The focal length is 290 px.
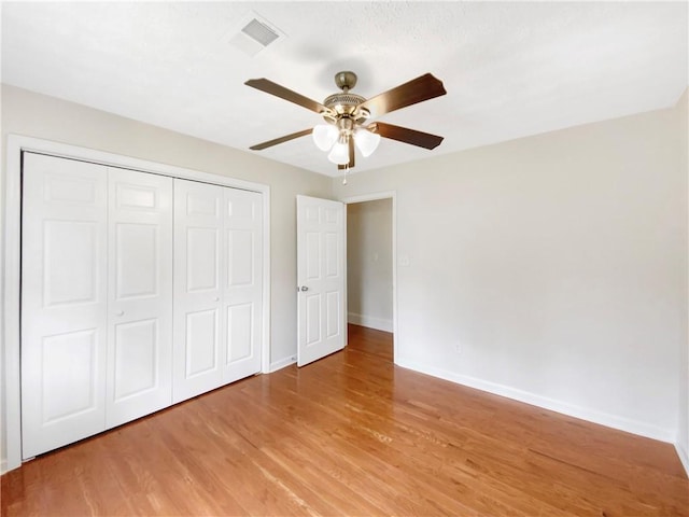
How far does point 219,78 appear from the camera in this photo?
1751 mm

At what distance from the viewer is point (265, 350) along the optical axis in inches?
129

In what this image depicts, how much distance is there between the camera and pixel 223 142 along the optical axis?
2812 mm

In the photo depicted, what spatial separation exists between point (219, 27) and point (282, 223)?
7.13 feet

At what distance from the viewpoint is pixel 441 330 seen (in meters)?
3.16

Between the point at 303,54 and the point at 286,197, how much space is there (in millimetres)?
2015

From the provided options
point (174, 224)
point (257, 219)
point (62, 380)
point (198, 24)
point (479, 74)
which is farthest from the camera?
point (257, 219)

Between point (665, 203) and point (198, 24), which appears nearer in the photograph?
point (198, 24)

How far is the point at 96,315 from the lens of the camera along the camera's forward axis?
2.16 m

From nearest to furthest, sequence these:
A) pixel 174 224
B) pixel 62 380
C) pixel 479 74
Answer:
pixel 479 74, pixel 62 380, pixel 174 224

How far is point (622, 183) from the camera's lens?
2.24 metres

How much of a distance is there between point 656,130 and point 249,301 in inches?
145

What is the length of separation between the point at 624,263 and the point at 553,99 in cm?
135

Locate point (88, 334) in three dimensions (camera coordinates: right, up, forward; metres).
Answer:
(-1.84, -0.55, 2.12)

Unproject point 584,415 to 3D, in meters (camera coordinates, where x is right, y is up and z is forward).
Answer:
(1.95, -1.27, 2.40)

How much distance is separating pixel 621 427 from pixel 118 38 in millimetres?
4065

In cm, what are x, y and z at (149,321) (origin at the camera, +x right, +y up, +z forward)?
(-161, -52, 244)

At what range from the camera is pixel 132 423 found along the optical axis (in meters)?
2.32

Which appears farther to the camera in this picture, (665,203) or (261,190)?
(261,190)

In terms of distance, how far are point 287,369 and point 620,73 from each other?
3636 mm

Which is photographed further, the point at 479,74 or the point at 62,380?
the point at 62,380

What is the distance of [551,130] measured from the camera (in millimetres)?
2490

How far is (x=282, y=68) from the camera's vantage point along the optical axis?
1.66m
